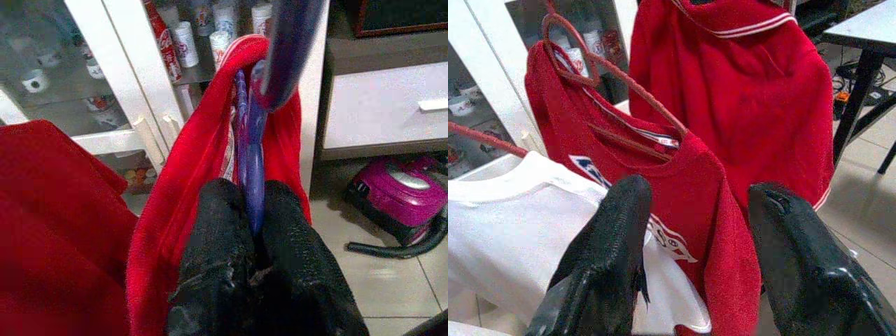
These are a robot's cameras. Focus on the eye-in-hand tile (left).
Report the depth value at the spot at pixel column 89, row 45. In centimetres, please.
About 52.7 cm.

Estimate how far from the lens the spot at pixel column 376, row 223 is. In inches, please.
36.0 in or so.

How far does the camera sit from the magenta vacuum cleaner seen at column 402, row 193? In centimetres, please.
The camera is 79.6 cm from the magenta vacuum cleaner seen at column 402, row 193.

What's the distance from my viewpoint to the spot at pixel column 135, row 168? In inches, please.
It's 42.6 in away.

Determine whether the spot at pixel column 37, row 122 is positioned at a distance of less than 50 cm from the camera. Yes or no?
yes

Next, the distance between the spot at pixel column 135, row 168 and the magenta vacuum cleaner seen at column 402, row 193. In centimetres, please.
roughly 88.4 cm

